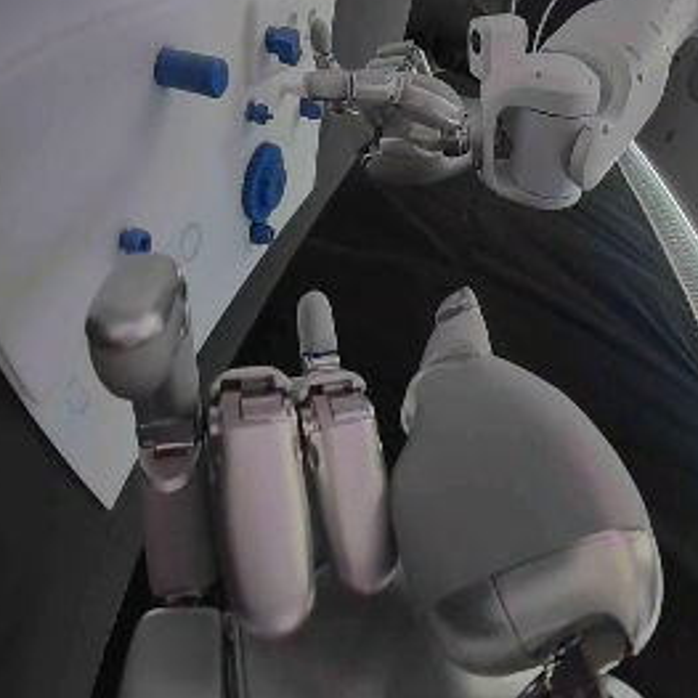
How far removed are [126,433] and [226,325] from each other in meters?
0.147

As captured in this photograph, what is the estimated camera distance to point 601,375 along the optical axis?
954 mm

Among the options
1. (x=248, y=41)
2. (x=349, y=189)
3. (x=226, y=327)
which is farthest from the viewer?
(x=349, y=189)

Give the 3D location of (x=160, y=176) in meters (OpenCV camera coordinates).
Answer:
(-0.106, -0.074, 0.178)

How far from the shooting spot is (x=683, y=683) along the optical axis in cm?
47.9

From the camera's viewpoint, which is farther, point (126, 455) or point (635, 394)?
point (635, 394)

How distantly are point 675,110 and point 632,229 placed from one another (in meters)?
1.059

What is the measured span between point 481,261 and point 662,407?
0.785 metres

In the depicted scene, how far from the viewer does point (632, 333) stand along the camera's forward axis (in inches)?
43.41

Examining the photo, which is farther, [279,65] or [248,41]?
[279,65]

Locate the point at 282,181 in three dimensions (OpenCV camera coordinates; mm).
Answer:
(-65, -125, 325)

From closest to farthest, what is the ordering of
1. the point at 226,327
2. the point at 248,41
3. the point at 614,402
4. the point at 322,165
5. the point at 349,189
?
the point at 248,41 → the point at 226,327 → the point at 322,165 → the point at 614,402 → the point at 349,189

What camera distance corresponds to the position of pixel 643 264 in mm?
1428

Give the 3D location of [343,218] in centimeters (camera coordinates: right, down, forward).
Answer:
(-2.2, -32.5, 109.9)

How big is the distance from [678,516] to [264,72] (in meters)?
1.271

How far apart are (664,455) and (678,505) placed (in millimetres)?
143

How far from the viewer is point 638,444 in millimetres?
836

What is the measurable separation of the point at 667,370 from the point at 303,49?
4.938 feet

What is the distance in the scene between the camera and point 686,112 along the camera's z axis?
59.45 inches

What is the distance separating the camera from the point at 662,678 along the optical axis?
0.498 meters

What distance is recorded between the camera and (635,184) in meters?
2.022

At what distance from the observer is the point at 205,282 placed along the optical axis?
0.282 m

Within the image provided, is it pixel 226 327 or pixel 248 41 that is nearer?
pixel 248 41
